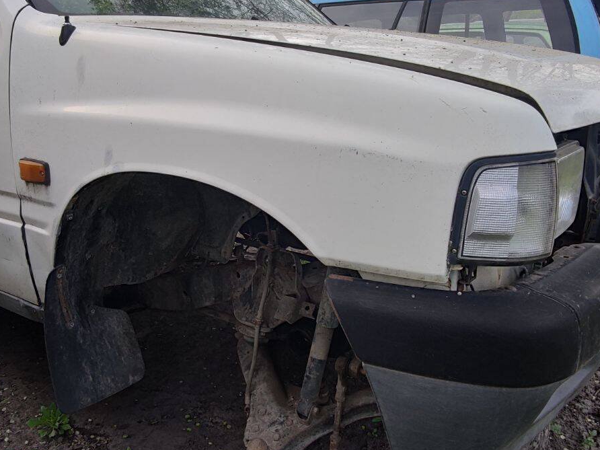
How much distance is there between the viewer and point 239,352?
6.83ft

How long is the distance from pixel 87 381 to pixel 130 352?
6.7 inches

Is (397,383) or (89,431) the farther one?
(89,431)

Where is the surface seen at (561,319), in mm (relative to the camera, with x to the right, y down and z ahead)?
(539, 196, 1369)

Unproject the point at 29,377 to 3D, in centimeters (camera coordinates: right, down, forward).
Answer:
(-112, 63, 255)

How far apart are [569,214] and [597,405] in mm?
1196

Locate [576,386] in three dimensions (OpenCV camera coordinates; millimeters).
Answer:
(711, 418, 1712)

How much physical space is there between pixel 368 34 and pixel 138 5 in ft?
2.52

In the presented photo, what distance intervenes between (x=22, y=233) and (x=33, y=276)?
15 centimetres

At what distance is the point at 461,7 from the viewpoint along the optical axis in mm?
6189

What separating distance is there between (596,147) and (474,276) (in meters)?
1.12

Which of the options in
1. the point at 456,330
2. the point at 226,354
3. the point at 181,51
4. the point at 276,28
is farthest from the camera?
the point at 226,354

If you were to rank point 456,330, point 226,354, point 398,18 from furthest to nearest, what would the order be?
point 398,18 > point 226,354 > point 456,330

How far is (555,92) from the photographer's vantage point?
151 cm

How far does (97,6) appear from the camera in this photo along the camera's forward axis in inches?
77.4

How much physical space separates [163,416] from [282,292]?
86 cm

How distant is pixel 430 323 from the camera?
1.36 meters

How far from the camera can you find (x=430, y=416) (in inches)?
57.2

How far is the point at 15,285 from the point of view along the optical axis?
2107mm

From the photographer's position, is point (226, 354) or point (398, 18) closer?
point (226, 354)

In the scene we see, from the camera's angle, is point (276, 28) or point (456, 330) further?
point (276, 28)

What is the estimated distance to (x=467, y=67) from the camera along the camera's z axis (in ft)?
5.02

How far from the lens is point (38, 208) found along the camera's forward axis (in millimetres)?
1909
